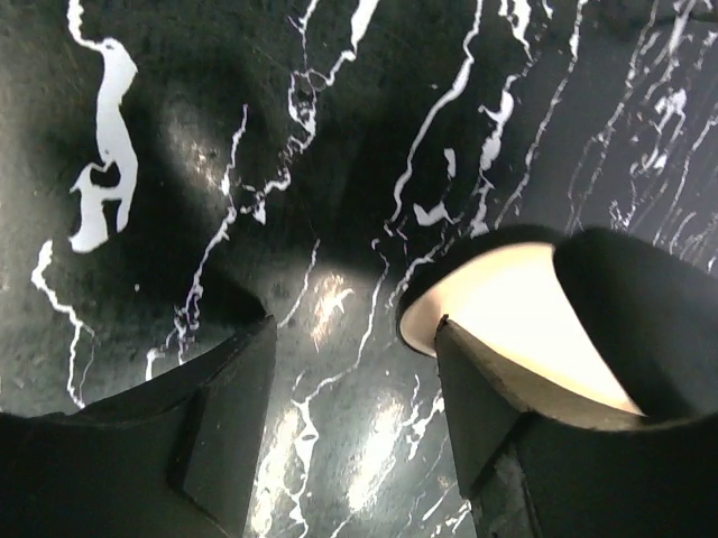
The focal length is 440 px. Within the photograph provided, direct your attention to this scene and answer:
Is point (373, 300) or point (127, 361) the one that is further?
point (373, 300)

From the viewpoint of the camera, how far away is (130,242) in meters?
0.12

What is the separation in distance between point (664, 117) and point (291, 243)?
0.20 metres

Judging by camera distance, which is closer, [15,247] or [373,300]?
[15,247]

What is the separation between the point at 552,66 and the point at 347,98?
0.09m

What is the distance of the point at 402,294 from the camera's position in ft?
0.59

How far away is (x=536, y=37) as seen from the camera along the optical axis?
15.7cm

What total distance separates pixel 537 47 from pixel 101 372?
18.5cm

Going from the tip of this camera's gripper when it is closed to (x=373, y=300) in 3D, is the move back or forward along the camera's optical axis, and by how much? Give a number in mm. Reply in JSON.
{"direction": "forward", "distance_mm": 23}

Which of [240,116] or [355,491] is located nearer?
[240,116]

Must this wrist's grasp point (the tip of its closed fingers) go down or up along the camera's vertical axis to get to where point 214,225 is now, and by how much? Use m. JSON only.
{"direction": "up", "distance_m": 0.033}

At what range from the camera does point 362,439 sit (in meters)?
0.21

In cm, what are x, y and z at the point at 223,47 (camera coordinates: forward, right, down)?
(11.0, -3.5, -5.7)

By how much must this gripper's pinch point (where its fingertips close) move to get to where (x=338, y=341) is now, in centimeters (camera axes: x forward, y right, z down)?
(2.3, -0.7, 0.8)

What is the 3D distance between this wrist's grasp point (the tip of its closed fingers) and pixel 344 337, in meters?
0.03

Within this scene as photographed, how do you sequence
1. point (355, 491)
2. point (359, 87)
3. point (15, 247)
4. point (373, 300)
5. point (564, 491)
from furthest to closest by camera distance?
1. point (355, 491)
2. point (373, 300)
3. point (359, 87)
4. point (15, 247)
5. point (564, 491)

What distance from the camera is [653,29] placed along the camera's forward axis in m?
0.19

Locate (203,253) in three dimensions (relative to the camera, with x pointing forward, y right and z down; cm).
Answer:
(13.1, -4.7, -0.6)

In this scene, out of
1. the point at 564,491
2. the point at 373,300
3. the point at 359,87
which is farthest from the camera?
the point at 373,300

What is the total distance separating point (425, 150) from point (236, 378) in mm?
100

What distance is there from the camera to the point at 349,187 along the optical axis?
0.478ft

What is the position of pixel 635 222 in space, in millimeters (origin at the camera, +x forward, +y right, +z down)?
(246, 156, -29)

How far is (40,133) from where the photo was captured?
100mm

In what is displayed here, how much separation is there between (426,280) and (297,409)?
7.5cm

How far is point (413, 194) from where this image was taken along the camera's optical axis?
0.16 meters

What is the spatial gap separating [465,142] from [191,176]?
0.10 meters

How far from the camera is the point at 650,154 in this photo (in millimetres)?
224
